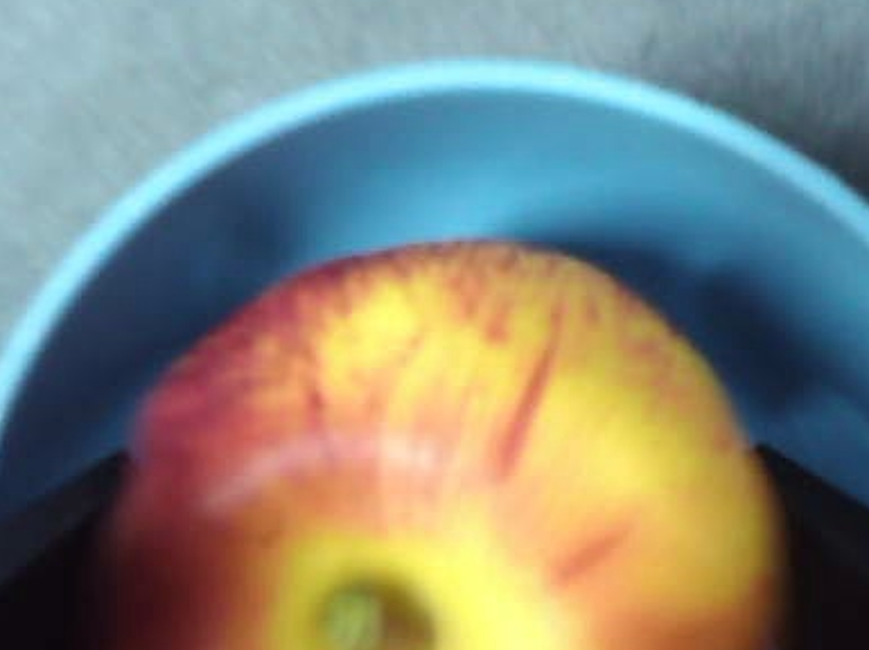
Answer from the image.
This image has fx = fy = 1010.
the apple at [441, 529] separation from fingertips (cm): 3.8
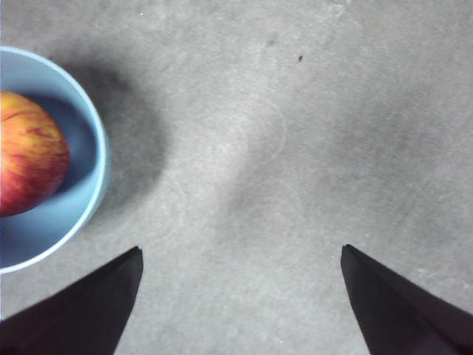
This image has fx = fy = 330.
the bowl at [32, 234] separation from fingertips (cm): 14.5
